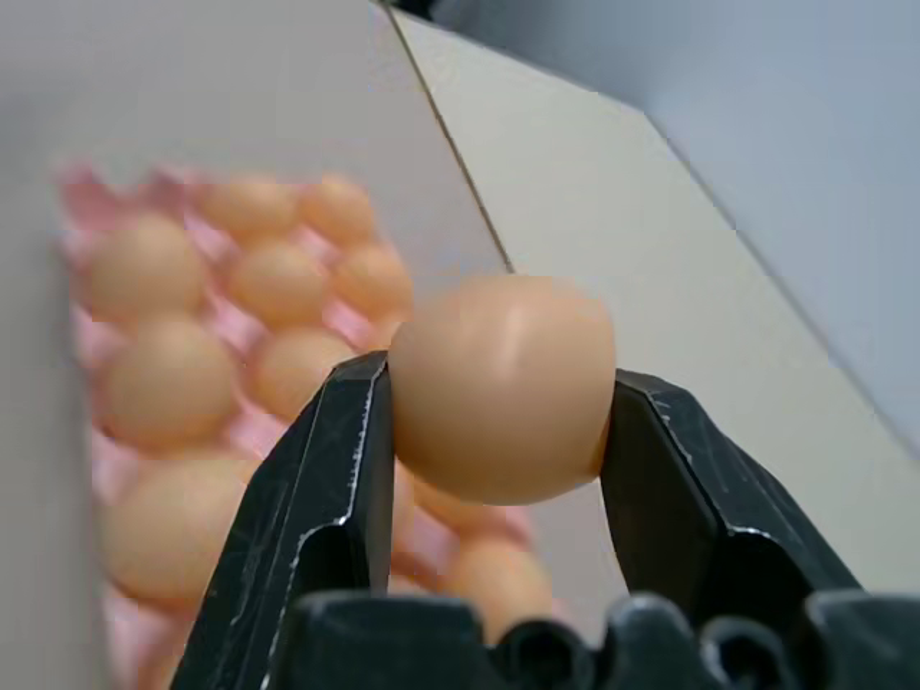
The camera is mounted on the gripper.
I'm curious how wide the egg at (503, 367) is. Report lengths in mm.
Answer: 34 mm
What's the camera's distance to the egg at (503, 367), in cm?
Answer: 8.4 cm
